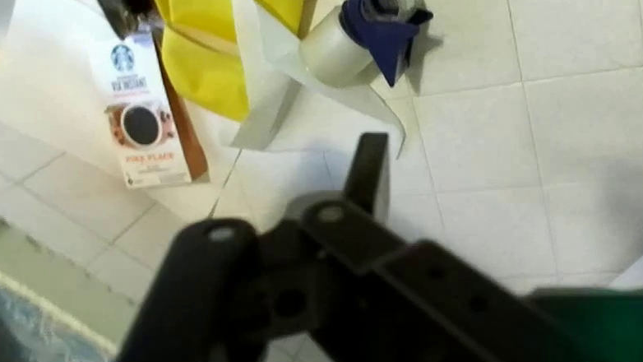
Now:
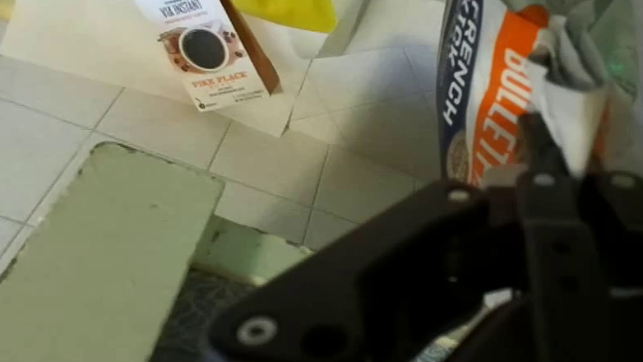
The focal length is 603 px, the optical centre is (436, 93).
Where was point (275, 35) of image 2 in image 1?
[208, 123]
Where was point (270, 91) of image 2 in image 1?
[194, 177]
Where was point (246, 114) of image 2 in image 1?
[171, 199]
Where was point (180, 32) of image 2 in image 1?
[124, 107]
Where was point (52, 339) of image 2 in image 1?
out of view
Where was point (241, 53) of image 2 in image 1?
[172, 135]
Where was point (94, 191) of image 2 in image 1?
out of view
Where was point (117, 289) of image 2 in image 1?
out of view
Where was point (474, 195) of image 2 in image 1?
on the gripper
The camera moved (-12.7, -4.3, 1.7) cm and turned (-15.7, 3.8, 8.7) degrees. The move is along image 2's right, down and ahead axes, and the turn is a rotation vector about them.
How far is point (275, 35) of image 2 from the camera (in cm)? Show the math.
Same point in image 1: (208, 123)
Lens distortion: small
With the camera's turn undone = (208, 123) rotated by (15.7, -3.8, -8.7) degrees = (151, -6)
Shift in x = 151 - 275 = -124 px
Pixels from centre = 151 - 436 = -285 px
Depth = (focal length · move right - pixels from centre · move ahead) / shift = (603 · (-12.7) - (-285) · 1.7) / (-124) = (-7658.1 - (-484.5)) / (-124) = -7173.6 / (-124) = 57.9 cm
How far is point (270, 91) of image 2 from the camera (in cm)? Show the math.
Same point in image 1: (194, 177)
Lens distortion: small
With the camera's turn undone = (194, 177) rotated by (15.7, -3.8, -8.7) degrees = (152, 51)
Shift in x = 152 - 270 = -118 px
Pixels from centre = 152 - 436 = -284 px
Depth = (focal length · move right - pixels from centre · move ahead) / shift = (603 · (-12.7) - (-284) · 1.7) / (-118) = (-7658.1 - (-482.8)) / (-118) = -7175.3 / (-118) = 60.8 cm
